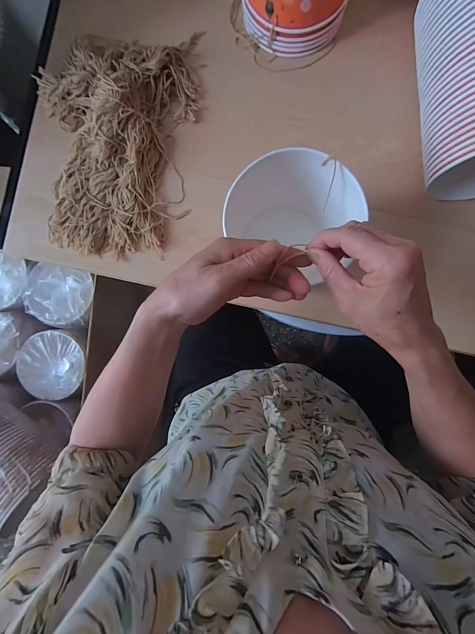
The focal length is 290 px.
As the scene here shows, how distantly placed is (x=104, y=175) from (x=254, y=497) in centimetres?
48.7

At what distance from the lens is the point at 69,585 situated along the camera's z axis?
0.603ft

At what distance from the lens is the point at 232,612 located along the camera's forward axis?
16.3 cm

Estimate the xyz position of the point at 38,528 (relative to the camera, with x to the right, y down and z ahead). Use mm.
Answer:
(-161, 171, 231)

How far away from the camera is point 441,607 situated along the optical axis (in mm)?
182

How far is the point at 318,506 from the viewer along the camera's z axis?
22.5 centimetres

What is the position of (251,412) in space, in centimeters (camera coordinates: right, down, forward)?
(1.7, 11.3, 33.8)

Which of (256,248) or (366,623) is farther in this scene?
(256,248)

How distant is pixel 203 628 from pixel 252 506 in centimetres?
7.9

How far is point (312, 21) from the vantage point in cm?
41.8

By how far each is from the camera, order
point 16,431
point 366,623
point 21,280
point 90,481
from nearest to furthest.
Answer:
point 366,623, point 90,481, point 16,431, point 21,280

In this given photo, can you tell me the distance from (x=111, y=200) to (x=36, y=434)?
50.3 centimetres

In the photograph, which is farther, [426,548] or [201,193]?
[201,193]

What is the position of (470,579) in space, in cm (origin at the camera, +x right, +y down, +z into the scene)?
(15.4, 17.2, 18.8)

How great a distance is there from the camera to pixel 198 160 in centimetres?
47.3

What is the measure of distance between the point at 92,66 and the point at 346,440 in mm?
650

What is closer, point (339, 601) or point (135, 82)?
point (339, 601)

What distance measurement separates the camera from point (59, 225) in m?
0.463

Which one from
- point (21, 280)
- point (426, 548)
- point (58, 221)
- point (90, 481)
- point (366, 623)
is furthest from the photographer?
point (21, 280)

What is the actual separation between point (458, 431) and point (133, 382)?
326 mm

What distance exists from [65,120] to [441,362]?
25.11 inches

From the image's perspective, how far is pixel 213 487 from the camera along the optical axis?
225 millimetres

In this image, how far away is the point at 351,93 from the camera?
46.0cm
